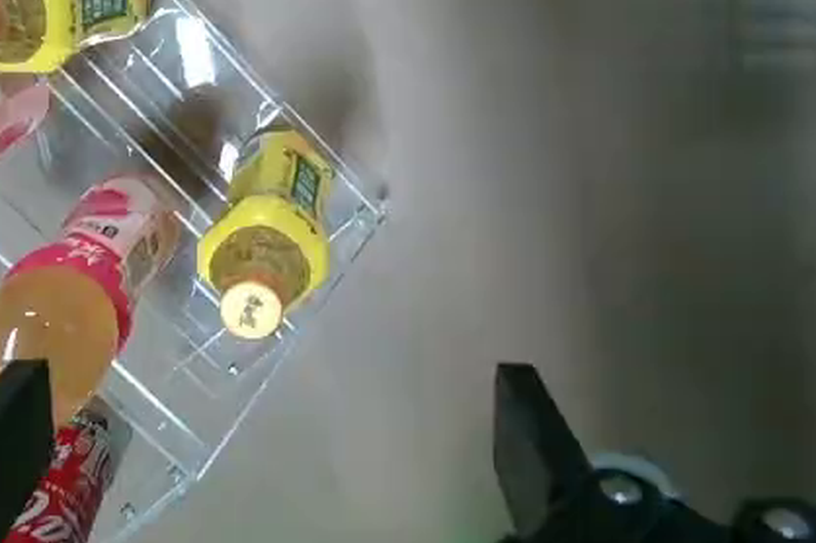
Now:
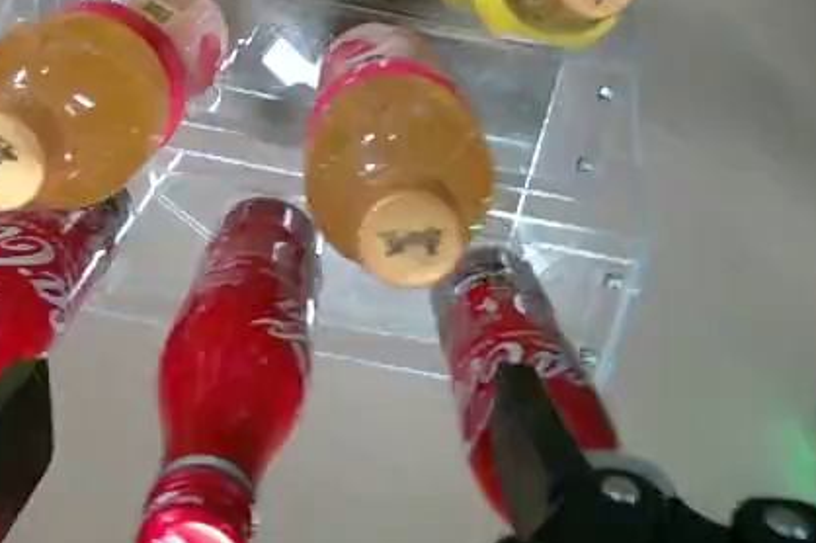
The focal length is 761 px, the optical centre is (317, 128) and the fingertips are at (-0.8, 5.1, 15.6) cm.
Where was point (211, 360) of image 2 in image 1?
out of view
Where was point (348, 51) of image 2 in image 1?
[104, 205]
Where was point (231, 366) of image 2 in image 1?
out of view
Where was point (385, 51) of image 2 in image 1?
[121, 229]
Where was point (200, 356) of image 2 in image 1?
out of view
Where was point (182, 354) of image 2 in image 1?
out of view
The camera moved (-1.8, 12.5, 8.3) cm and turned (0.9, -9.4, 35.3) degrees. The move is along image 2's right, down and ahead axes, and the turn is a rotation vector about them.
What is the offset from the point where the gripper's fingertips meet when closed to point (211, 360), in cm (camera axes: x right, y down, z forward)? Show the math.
Same point in image 1: out of view, so can't triangulate
Depth ≈ 23.4 cm
Right of the camera = (x − centre x) × depth / focal length = (211 − 317) × 23.4 / 761 = -3.3 cm
Down from the camera = (y − centre y) × depth / focal length = (360 − 128) × 23.4 / 761 = 7.1 cm
Offset = (right, down, depth) − fingertips = (-3.3, 7.1, 23.4) − (-0.8, 5.1, 15.6) = (-2.5, 2.0, 7.8) cm
If I closed now, would that point be between the fingertips? no
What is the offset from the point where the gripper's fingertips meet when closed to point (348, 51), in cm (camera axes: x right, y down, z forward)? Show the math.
Same point in image 1: (104, 205)
Lens distortion: small
Corrected for the turn = (104, 205) rotated by (-0.9, 9.4, -35.3) degrees = (310, 284)
Shift in y = 284 − 51 = 233 px
Pixels from centre = 284 − 128 = 156 px
Depth = (focal length × move down − pixels from centre × move ahead) / shift = (761 × 12.5 − 156 × 8.3) / 233 = (9512.5 − 1294.8) / 233 = 8217.7 / 233 = 35.3 cm
Right of the camera = (x − centre x) × depth / focal length = (348 − 317) × 35.3 / 761 = 1.4 cm
Down from the camera = (y − centre y) × depth / focal length = (51 − 128) × 35.3 / 761 = -3.6 cm
Offset = (right, down, depth) − fingertips = (1.4, -3.6, 35.3) − (-0.8, 5.1, 15.6) = (2.2, -8.7, 19.7) cm
If I closed now, would that point be between the fingertips? no
